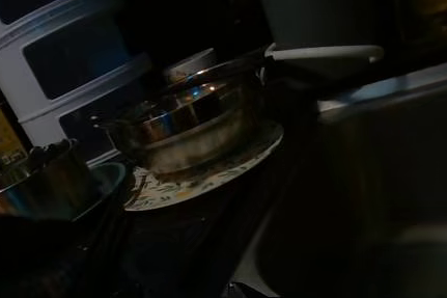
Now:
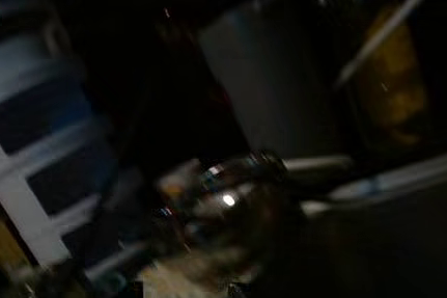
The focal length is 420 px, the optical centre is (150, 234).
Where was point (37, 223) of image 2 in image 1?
[34, 104]
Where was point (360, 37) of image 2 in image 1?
out of view
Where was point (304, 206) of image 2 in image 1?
[322, 106]
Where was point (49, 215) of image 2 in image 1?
[47, 95]
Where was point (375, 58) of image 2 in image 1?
out of view
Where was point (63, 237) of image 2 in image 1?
[61, 120]
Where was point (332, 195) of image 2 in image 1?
[356, 95]
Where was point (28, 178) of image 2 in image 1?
[26, 51]
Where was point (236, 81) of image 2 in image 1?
out of view
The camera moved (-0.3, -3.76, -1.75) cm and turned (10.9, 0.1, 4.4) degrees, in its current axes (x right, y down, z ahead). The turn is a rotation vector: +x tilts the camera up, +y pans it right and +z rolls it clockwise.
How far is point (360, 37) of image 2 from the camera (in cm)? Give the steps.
Same point in image 1: out of view, so can't triangulate
Depth ≈ 50.6 cm
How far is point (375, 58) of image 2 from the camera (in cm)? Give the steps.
Same point in image 1: out of view, so can't triangulate
Depth ≈ 49.8 cm
